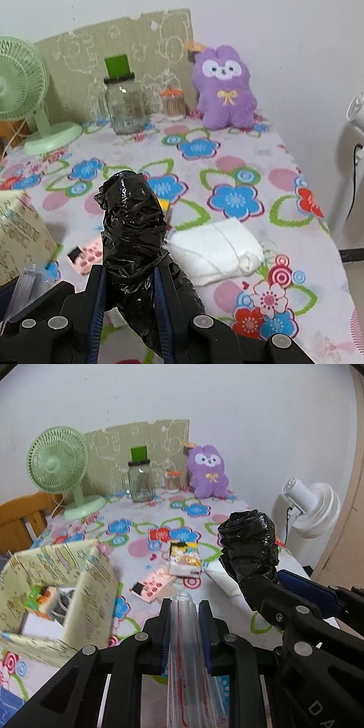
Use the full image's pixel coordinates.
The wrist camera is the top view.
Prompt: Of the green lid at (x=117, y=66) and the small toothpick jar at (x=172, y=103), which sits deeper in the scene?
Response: The small toothpick jar sits farther back.

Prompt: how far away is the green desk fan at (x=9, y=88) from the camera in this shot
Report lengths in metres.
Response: Approximately 0.437 metres.

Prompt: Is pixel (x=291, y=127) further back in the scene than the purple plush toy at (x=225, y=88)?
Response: yes

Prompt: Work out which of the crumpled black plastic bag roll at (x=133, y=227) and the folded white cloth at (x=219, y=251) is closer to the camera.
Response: Pretty sure it's the crumpled black plastic bag roll.

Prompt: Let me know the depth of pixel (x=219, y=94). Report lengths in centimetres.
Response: 54.1 centimetres, roughly.

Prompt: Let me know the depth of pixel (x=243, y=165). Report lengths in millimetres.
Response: Estimated at 436 millimetres.

